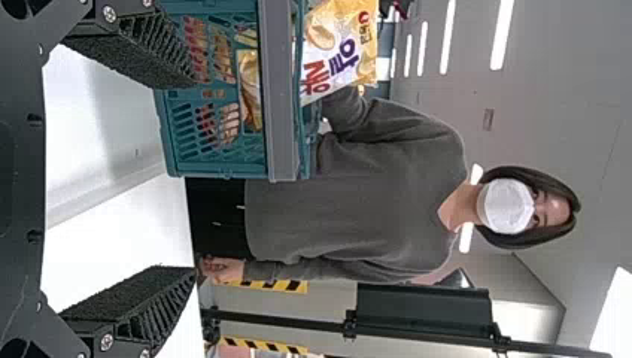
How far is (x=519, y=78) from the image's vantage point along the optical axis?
319.1 centimetres

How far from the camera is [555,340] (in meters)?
2.400

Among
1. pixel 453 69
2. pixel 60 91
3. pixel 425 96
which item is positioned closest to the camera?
pixel 60 91

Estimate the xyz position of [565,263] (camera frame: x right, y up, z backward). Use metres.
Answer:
(1.844, -0.634, -2.366)

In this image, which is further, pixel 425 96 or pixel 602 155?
pixel 425 96

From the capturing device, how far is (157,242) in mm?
602

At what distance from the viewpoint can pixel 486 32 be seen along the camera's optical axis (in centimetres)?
407.8

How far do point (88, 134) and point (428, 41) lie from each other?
8.129 m

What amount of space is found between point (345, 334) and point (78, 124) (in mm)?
1655

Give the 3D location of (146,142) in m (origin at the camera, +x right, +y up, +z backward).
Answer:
(-0.296, 0.061, -0.562)

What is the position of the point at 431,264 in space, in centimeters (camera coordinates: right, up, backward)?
(30.9, -23.4, -86.3)

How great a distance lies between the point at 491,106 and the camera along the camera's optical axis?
3.798 metres

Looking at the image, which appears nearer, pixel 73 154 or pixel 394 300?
pixel 73 154

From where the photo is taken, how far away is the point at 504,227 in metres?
0.782

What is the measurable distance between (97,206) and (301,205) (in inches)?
16.81

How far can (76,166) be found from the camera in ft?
1.392

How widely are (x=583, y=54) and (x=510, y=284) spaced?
1.818 metres

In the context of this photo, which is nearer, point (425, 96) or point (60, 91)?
point (60, 91)

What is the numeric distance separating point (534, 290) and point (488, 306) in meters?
1.167

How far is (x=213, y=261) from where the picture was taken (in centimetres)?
88.2

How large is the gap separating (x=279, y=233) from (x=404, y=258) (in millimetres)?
328

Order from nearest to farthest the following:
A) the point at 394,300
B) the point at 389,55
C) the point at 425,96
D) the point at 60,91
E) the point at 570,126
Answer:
1. the point at 60,91
2. the point at 394,300
3. the point at 570,126
4. the point at 425,96
5. the point at 389,55

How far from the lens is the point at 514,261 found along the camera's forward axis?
2.958 m
